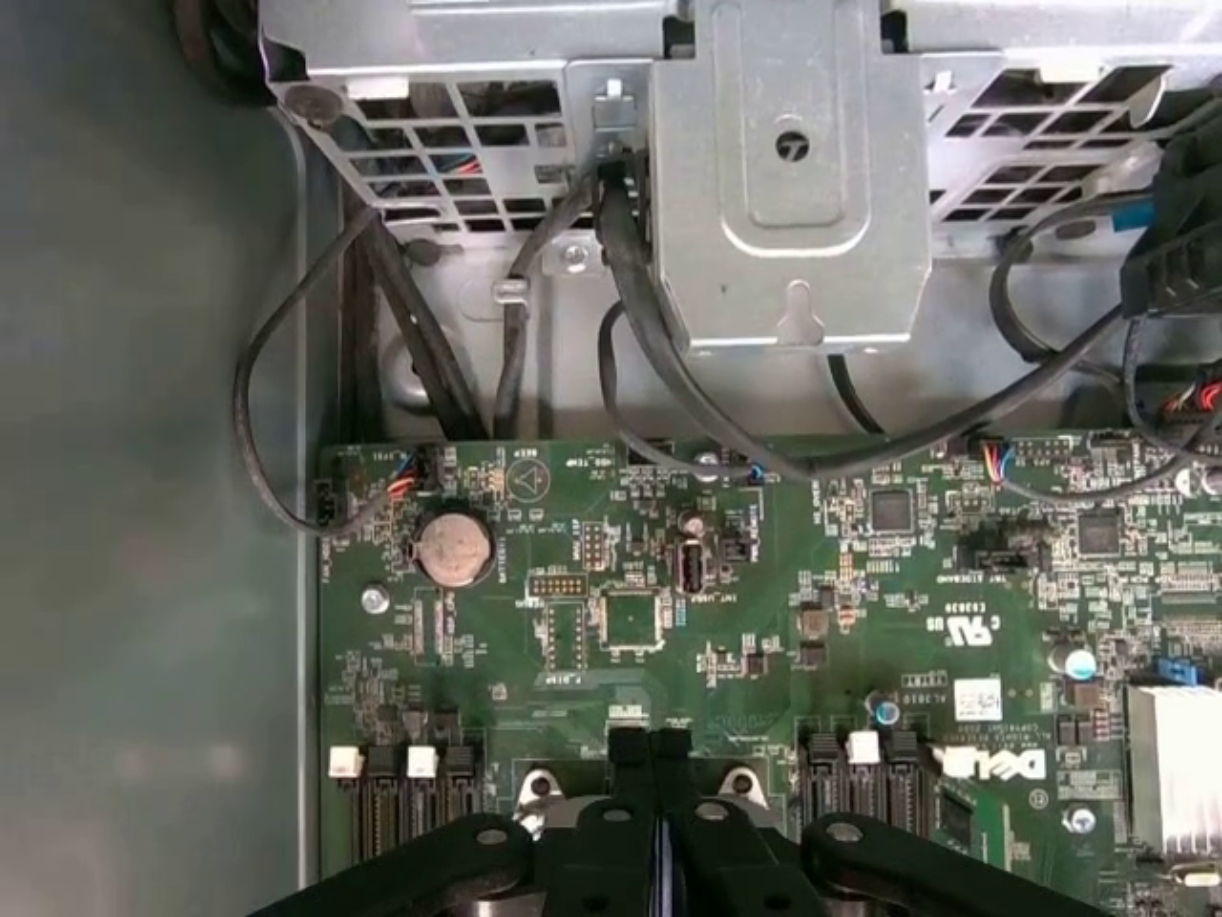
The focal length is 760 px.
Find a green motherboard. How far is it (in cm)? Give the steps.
Position in the image: (548, 593)
Edge pixels: (321, 642), (1133, 683)
Size in the image = √((1133 - 321)² + (683 - 642)²) = 813 px
Physical size ≈ 22.8 cm
Depth = focal length · physical size / size in the image = 760 · 22.8 / 813 = 21.3 cm
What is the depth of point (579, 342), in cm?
23.1
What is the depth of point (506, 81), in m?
0.146
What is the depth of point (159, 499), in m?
0.147
